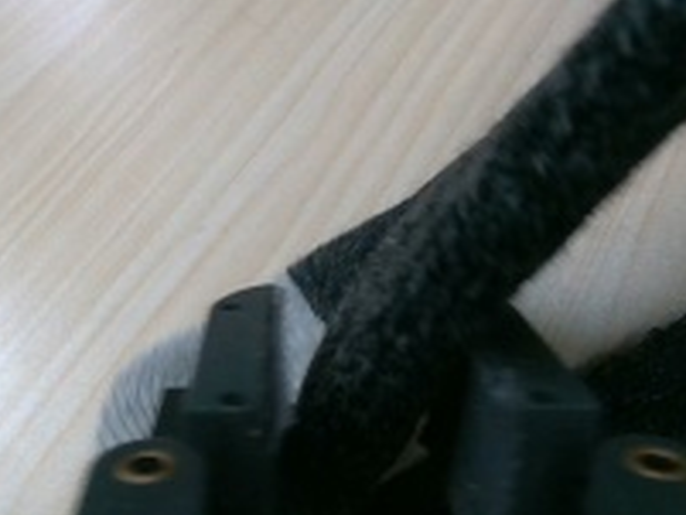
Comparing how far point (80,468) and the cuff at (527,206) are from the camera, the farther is point (80,468).
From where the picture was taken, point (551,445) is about 77 millimetres away.
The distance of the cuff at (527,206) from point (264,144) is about 158 millimetres.
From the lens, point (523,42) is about 225 millimetres away.
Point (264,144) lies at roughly 225 millimetres from the camera.
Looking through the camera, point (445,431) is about 94 millimetres away.
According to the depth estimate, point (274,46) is 252 millimetres from the camera.
